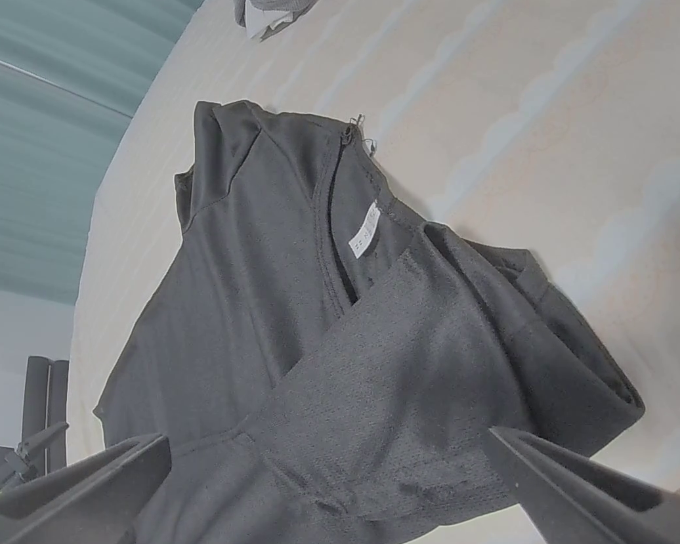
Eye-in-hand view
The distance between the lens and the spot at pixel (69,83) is 1.135 m.
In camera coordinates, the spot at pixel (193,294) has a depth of 0.325 m.
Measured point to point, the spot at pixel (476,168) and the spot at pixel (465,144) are 0.017 m apart.
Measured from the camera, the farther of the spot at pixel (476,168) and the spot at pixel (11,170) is the spot at pixel (11,170).
